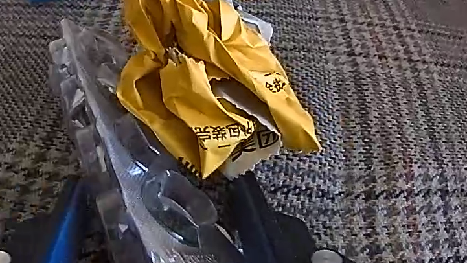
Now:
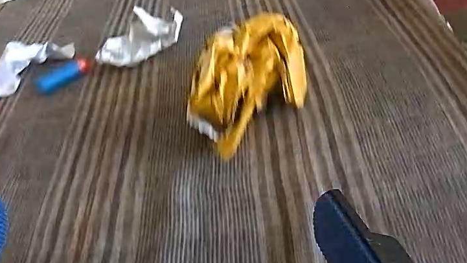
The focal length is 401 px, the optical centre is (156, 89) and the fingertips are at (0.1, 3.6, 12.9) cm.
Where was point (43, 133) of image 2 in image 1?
[20, 57]
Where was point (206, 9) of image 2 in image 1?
out of view
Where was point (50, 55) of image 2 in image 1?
out of view
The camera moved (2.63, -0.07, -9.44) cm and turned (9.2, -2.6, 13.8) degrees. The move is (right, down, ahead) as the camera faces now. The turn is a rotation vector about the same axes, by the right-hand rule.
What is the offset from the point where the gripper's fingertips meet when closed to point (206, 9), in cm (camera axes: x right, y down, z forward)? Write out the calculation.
In image 1: out of view, so can't triangulate
Estimated depth ≈ 36.2 cm
Right of the camera = (x - centre x) · depth / focal length = (206 - 156) · 36.2 / 401 = 4.5 cm
Down from the camera = (y - centre y) · depth / focal length = (9 - 89) · 36.2 / 401 = -7.2 cm
Offset = (right, down, depth) - fingertips = (4.5, -7.2, 36.2) - (0.1, 3.6, 12.9) = (4.4, -10.8, 23.3) cm
Is that point where the fingertips would close? no
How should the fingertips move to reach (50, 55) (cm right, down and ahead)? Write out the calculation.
In image 1: out of view, so can't triangulate
Estimated depth ≈ 35.5 cm
Right of the camera ≈ -9.6 cm
Down from the camera ≈ -3.1 cm
Offset = (right, down, depth) - fingertips = (-9.6, -3.1, 35.5) - (0.1, 3.6, 12.9) = (-9.7, -6.7, 22.6) cm
Is that point where the fingertips would close? no
